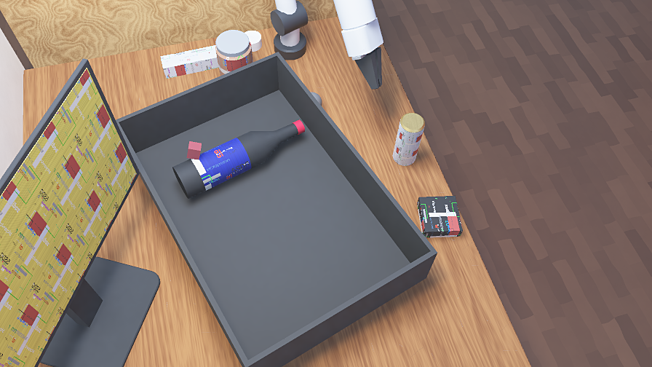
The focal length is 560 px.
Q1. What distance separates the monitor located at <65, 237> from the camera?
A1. 89.5 centimetres.

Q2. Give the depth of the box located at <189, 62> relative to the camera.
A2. 139.9 centimetres.

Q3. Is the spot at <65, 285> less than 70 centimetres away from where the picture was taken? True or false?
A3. False.

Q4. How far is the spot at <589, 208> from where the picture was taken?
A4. 201.7 centimetres.

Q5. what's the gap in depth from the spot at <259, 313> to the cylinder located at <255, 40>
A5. 36.2 centimetres.

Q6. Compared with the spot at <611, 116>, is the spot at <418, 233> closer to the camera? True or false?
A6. True.

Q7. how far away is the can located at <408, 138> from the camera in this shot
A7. 120.3 centimetres.

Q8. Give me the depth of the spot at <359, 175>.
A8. 119.3 centimetres.

